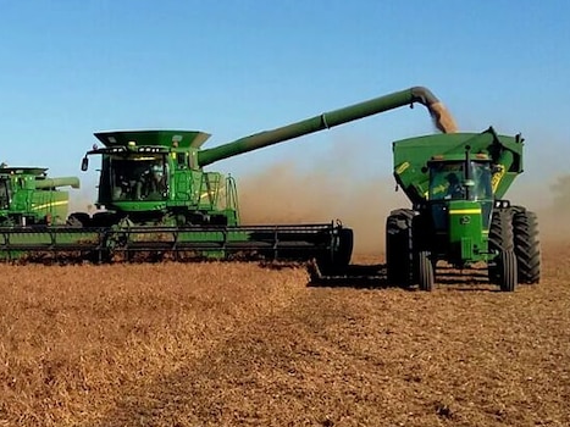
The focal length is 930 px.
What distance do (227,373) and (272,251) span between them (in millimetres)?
10246

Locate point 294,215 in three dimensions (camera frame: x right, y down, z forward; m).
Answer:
(0.37, 0.07, 37.01)

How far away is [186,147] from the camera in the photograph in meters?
23.0

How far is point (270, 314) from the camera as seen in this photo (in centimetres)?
1297

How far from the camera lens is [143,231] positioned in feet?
64.3

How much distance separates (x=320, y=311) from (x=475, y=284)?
4779 mm

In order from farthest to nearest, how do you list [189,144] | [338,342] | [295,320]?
1. [189,144]
2. [295,320]
3. [338,342]

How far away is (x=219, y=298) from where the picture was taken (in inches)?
507

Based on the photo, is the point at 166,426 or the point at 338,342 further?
the point at 338,342

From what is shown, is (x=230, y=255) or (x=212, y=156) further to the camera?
(x=212, y=156)

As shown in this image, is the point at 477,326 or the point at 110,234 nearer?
the point at 477,326

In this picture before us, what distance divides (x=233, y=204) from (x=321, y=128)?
10.6 ft

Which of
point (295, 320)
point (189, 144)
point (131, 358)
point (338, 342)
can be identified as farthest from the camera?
point (189, 144)

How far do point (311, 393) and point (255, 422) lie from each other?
1.08 m

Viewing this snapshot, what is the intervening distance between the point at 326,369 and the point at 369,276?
33.4ft

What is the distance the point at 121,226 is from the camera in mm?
19853

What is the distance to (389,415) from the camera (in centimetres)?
703

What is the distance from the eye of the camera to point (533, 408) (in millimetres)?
7349

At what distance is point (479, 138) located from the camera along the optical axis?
62.0 ft

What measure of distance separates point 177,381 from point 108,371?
64cm

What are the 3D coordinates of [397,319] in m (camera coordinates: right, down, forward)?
(1.46, 1.38, 12.28)

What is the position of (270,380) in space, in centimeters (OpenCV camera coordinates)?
(-13, 147, 820)

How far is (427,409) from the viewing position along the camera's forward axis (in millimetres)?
7255
